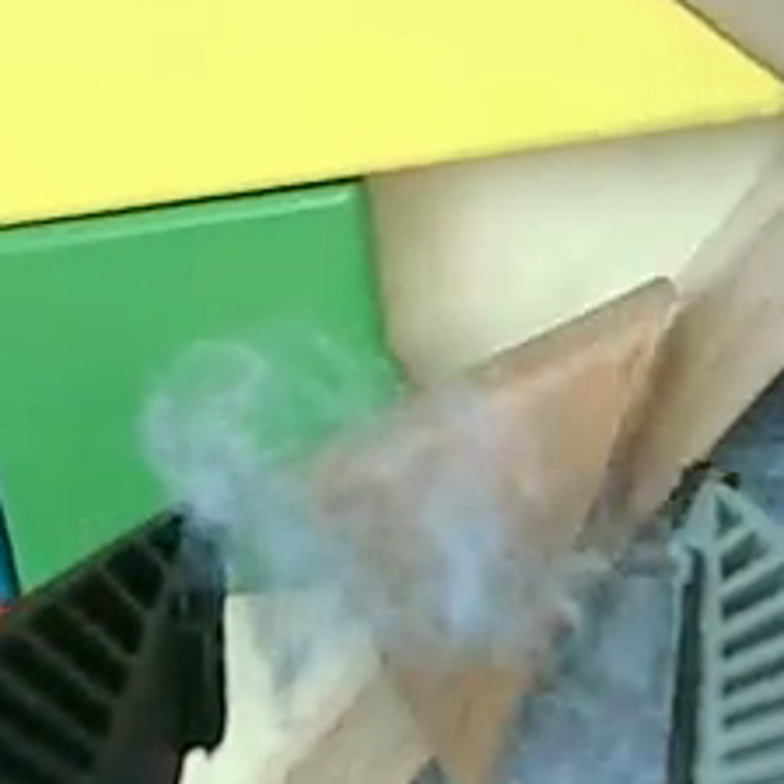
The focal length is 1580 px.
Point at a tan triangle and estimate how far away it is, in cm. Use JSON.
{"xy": [502, 460], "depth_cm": 11.9}
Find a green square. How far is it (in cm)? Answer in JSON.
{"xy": [134, 341], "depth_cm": 12.9}
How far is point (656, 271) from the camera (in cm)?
13.1
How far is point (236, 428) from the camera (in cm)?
12.7
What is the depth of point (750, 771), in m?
0.094
